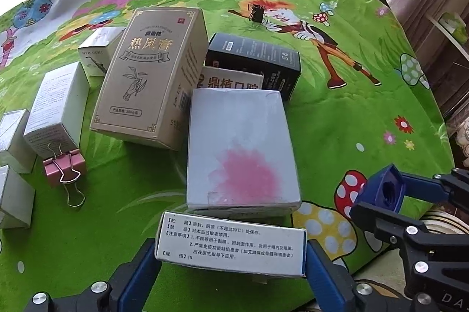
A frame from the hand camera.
What's the printed box at column 190, row 240's width (millimetres)? A rough figure will do. Just the number.

24

If you stretched a string from the printed box at column 190, row 240 straight to the tan box at column 151, row 80, how long would it be (millimetres)? A rough figure will do. Just the number.

94

